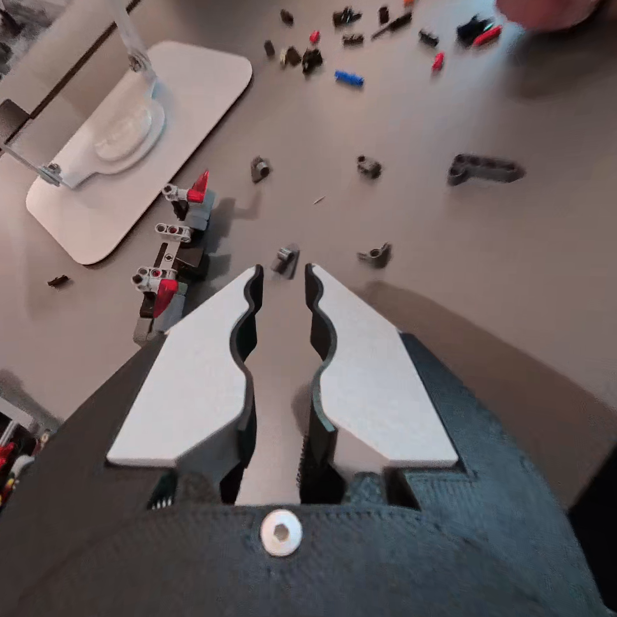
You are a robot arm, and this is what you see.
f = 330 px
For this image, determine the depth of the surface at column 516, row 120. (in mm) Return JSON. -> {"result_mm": 193}
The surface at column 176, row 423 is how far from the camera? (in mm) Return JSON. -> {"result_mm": 68}
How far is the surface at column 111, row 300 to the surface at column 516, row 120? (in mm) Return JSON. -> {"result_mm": 285}
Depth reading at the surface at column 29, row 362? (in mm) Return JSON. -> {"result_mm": 241}
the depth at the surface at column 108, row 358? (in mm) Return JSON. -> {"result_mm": 220}
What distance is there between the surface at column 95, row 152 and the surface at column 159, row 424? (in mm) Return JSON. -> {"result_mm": 329}
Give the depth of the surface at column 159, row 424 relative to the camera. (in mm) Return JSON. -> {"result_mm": 67}
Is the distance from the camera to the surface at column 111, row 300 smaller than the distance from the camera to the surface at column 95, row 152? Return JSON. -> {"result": true}
